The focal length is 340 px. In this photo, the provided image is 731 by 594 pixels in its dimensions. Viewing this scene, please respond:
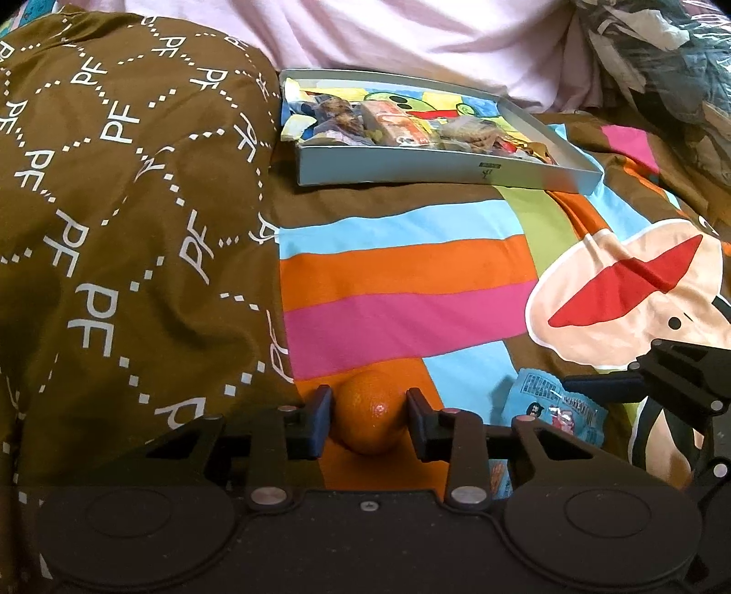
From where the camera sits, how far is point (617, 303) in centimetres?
25.8

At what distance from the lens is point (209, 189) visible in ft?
0.544

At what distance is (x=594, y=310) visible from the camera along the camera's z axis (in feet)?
0.820

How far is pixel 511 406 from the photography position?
0.527ft

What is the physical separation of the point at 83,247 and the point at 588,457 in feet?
0.753

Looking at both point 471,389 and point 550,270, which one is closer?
point 471,389

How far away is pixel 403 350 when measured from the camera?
187 millimetres

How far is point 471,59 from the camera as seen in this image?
407 mm

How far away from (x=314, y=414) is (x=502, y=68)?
0.593 metres

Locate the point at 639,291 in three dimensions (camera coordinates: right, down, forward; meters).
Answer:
(0.264, -0.023, 0.257)

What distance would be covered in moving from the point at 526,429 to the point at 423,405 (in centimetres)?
4.4

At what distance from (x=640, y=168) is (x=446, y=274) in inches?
16.16

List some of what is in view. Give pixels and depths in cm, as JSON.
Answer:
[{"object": "striped bedcover", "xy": [411, 283], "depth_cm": 21.3}, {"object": "fruit", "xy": [369, 413], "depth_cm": 12.8}, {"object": "shallow grey cardboard tray", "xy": [438, 170], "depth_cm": 26.5}, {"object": "blue sealed snack packet", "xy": [554, 406], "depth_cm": 15.7}]

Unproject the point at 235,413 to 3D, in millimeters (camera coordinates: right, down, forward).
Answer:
(-50, 37, 118)

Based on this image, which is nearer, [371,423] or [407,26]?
[371,423]

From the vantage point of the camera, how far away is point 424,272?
222 mm

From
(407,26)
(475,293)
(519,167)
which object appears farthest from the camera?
(407,26)

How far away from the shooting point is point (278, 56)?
1.107 feet
